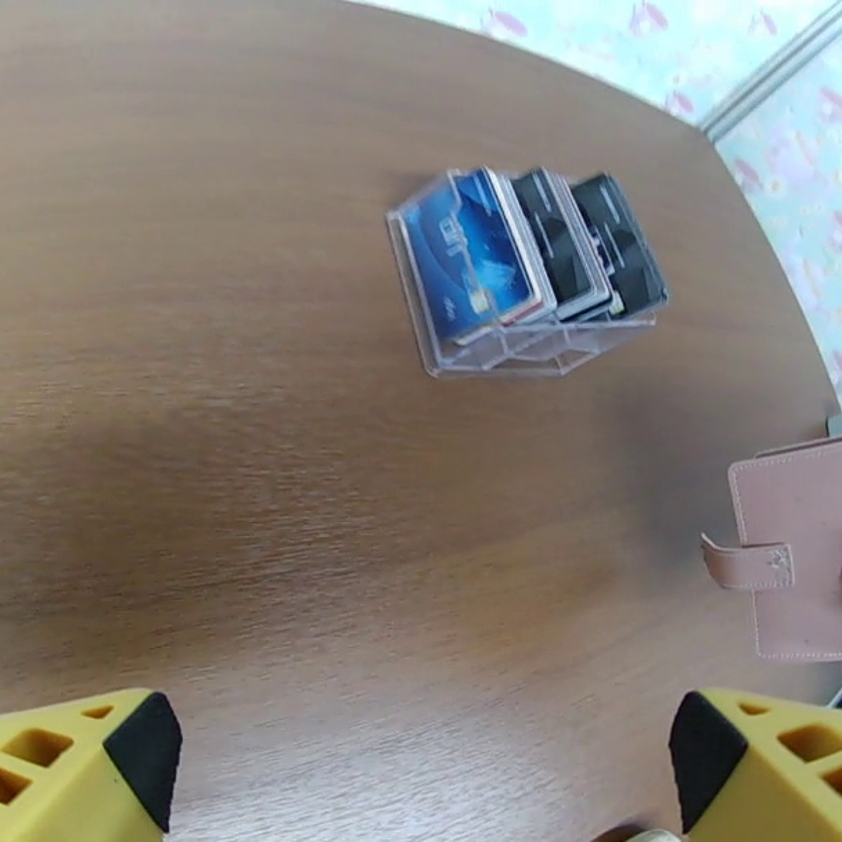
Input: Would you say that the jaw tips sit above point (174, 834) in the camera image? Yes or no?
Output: Yes.
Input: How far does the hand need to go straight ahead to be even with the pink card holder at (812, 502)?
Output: 0.120m along the approach axis.
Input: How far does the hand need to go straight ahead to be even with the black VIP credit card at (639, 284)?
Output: 0.240m along the approach axis.
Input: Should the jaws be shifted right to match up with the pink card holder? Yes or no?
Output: Yes.
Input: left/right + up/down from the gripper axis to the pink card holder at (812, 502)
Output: Move the gripper 0.164m right and 0.041m down.
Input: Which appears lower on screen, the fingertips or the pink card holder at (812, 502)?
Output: The fingertips are lower in the shot.
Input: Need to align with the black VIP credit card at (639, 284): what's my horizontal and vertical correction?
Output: 0.108m right and 0.021m up should do it.
